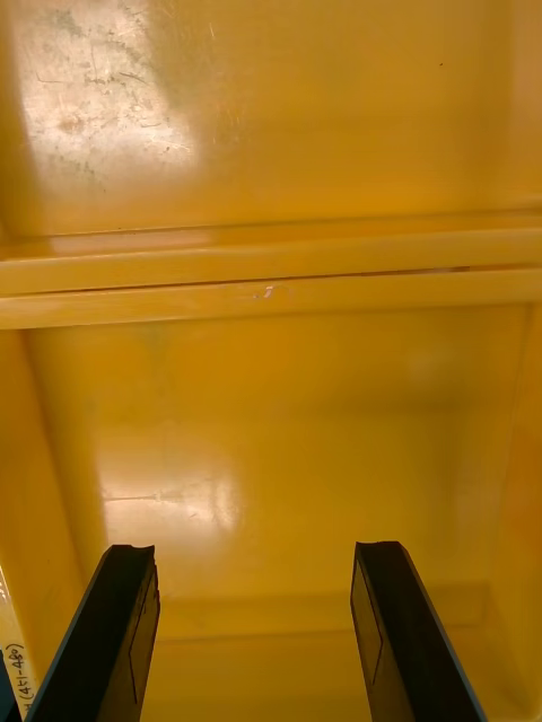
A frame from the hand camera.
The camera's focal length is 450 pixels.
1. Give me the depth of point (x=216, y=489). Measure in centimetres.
Roughly 29.8 cm.
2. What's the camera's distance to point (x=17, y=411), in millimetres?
Around 257 mm.
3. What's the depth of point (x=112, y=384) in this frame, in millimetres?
The depth is 274 mm.
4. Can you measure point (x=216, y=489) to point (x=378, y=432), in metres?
Straight line: 0.114 m.
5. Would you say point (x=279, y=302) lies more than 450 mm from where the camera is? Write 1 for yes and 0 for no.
0
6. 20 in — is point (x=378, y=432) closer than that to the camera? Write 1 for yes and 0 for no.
1
